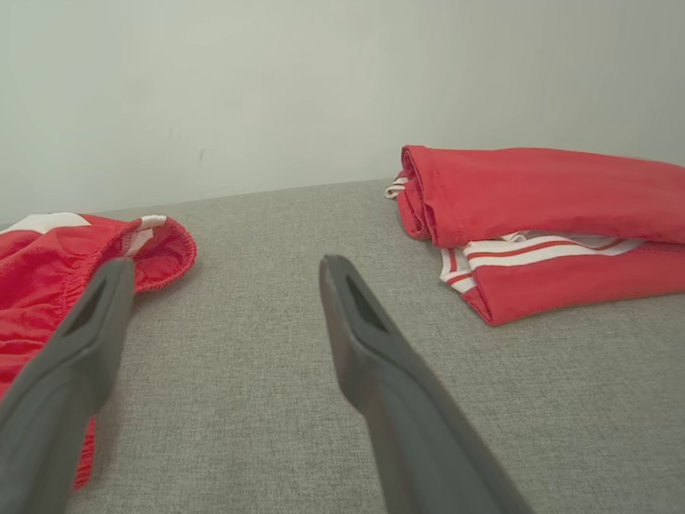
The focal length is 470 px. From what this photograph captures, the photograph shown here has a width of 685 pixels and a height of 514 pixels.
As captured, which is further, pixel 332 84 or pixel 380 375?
pixel 332 84

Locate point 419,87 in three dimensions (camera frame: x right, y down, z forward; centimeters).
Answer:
(8.7, -20.0, 57.3)

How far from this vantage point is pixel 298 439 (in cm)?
20.8

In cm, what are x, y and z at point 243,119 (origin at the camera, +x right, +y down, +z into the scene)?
(-12.2, -17.2, 56.4)

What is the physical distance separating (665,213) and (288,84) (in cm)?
39.2

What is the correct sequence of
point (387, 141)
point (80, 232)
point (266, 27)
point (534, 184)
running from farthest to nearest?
point (387, 141) > point (266, 27) > point (534, 184) > point (80, 232)

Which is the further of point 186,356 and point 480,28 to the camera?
point 480,28

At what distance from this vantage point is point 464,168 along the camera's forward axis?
1.195 ft

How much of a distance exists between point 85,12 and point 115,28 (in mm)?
38

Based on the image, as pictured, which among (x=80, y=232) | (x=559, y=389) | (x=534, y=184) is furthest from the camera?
(x=534, y=184)

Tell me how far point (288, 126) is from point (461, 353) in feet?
1.339

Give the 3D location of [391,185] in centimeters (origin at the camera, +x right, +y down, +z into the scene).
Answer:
(4.4, -6.8, 45.8)

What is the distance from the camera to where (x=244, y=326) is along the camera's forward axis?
0.267 m

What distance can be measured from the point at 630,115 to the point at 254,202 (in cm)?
47.0

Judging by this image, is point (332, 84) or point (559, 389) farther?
point (332, 84)

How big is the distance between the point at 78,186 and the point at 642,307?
1.987 feet

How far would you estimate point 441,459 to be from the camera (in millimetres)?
69

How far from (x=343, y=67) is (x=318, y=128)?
0.075 metres

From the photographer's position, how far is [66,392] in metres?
0.069

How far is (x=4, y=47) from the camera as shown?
486mm

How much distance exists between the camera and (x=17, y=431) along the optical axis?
0.059 m

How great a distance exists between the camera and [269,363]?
0.802 feet

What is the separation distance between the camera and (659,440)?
0.695 ft
